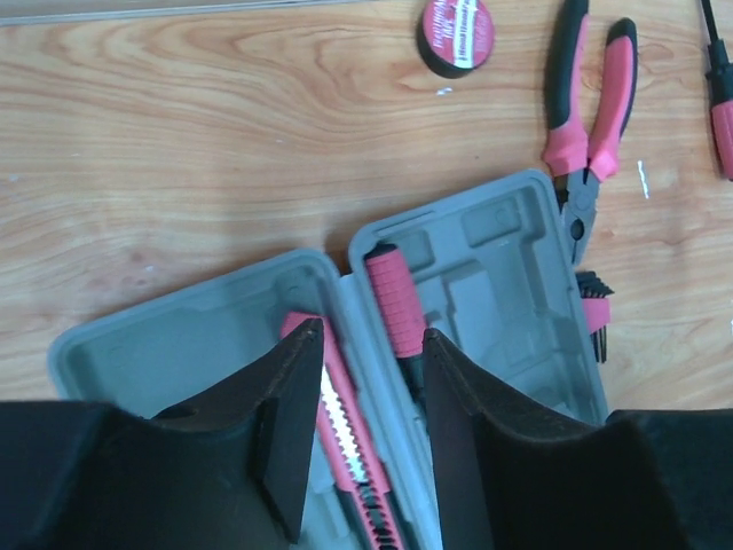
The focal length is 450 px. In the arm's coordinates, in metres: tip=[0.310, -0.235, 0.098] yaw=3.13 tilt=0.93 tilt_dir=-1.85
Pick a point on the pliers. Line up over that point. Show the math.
Pliers: pixel (581, 163)
Where the gripper would land: (324, 318)
Offset right in the picture: about 0.146 m
Offset up in the picture: about 0.091 m
Picture right, in the arm's axes = (cos(yaw), sin(yaw)) = (cos(3.13), sin(3.13)) = (-1.000, 0.012)
Picture up, in the arm's axes = (-sin(yaw), cos(yaw)) = (-0.012, -1.000)
Move = offset right * picture right + offset up * picture up = 0.146 * (-1.000, 0.012) + 0.091 * (-0.012, -1.000) = (-0.147, -0.089) m
Goal = tip + move = (0.310, -0.235) + (-0.147, -0.089) = (0.163, -0.324) m
Distance to move = sqrt((-0.147)^2 + (-0.089)^2) = 0.172 m
Lined up before moving (within 0.02 m)? 0.172 >= 0.02, so no
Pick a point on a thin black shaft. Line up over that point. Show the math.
Thin black shaft: pixel (711, 31)
Where the gripper would land: (324, 318)
Offset right in the picture: about 0.266 m
Offset up in the picture: about 0.197 m
Picture right, in the arm's axes = (cos(yaw), sin(yaw)) = (cos(3.13), sin(3.13)) = (-1.000, 0.012)
Picture up, in the arm's axes = (-sin(yaw), cos(yaw)) = (-0.012, -1.000)
Move = offset right * picture right + offset up * picture up = 0.266 * (-1.000, 0.012) + 0.197 * (-0.012, -1.000) = (-0.268, -0.194) m
Goal = tip + move = (0.310, -0.235) + (-0.268, -0.194) = (0.042, -0.429) m
Distance to move = sqrt((-0.268)^2 + (-0.194)^2) = 0.331 m
Lined up before moving (within 0.02 m)? 0.331 >= 0.02, so no
